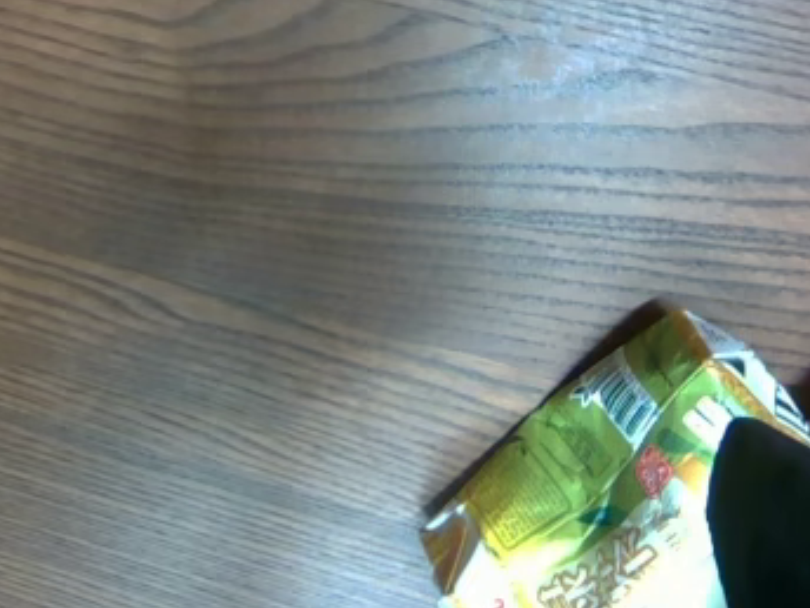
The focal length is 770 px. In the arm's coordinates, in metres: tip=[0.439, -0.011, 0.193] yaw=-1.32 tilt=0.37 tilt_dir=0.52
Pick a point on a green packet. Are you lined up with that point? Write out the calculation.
Green packet: pixel (566, 533)
Where the gripper would land: (344, 225)
Gap right in the image ≈ 0.078 m
Gap up in the image ≈ -0.097 m
Image right, in the arm's axes = (cos(yaw), sin(yaw)) = (cos(-1.32), sin(-1.32)) = (0.248, -0.969)
Image up, in the arm's axes = (-sin(yaw), cos(yaw)) = (0.969, 0.248)
Move = gap right · image right + gap up · image up = 0.078 · (0.248, -0.969) + (-0.097) · (0.969, 0.248) = (-0.075, -0.100) m
Target = tip + move = (0.439, -0.011) + (-0.075, -0.100) = (0.364, -0.111) m
Distance to move = √((-0.075)² + (-0.100)²) = 0.125 m
Lined up (within 0.02 m)? 0.125 ≥ 0.02, so no
